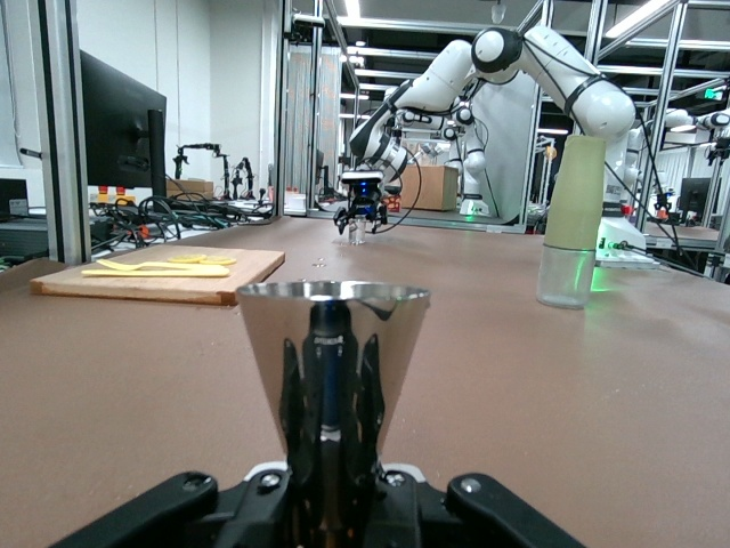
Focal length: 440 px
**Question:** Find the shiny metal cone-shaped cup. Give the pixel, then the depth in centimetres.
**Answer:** column 332, row 377, 9.7 cm

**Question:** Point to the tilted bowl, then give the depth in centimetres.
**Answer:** The camera can't see the tilted bowl from here.

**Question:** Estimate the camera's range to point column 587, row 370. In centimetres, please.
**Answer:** Point column 587, row 370 sits 39.4 cm from the camera.

